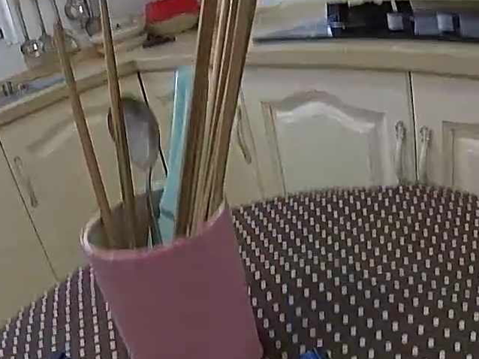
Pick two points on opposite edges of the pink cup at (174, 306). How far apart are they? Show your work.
Physical span ≈ 7.1 cm
Endpoints: (113, 321), (248, 290)
Span in pixels = √((248 − 113)² + (321 − 290)²) = 139 px
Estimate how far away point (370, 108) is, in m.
0.67
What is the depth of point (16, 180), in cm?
110.5
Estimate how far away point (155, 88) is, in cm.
117.0
